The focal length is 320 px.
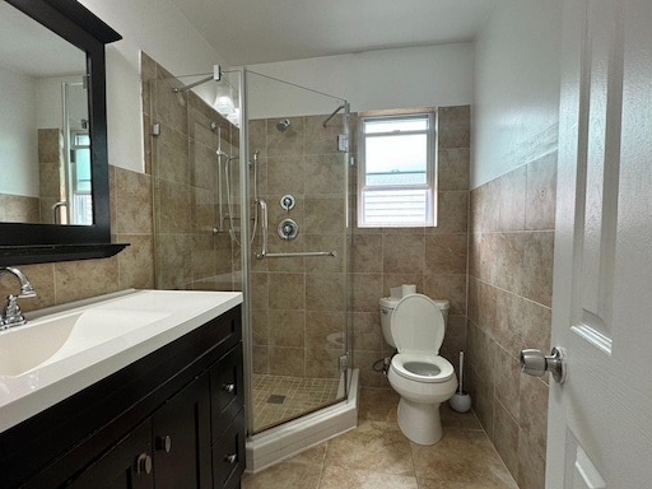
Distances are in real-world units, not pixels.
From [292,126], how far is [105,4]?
1.22 m

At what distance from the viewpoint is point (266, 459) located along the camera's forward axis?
163 centimetres

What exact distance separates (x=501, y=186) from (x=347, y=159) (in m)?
1.06

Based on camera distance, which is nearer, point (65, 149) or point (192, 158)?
point (65, 149)

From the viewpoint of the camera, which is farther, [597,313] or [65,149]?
[65,149]

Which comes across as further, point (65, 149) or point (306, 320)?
point (306, 320)

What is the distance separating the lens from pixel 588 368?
1.73ft

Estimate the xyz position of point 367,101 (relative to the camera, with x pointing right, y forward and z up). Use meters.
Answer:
(0.31, 2.46, 1.08)

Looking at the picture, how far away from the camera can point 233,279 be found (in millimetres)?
1956

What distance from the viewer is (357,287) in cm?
249

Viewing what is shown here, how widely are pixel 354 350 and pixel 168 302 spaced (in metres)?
1.62

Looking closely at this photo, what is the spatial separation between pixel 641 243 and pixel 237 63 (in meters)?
2.76

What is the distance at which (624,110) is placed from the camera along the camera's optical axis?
1.51ft

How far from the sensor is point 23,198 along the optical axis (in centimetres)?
103

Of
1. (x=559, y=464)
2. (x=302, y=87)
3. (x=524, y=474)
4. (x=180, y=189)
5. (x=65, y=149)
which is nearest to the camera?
(x=559, y=464)

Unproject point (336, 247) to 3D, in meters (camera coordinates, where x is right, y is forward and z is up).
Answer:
(0.07, 2.39, -0.03)

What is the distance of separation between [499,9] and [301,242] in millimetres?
1800

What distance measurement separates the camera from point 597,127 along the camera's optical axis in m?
0.53

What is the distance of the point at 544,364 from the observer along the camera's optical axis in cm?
63

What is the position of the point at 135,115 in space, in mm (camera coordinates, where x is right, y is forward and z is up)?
(-926, 1549, 622)

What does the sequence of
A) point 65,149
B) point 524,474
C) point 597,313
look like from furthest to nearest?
1. point 524,474
2. point 65,149
3. point 597,313

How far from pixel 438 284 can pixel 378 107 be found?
4.59 feet

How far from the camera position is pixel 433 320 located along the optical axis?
6.93 ft
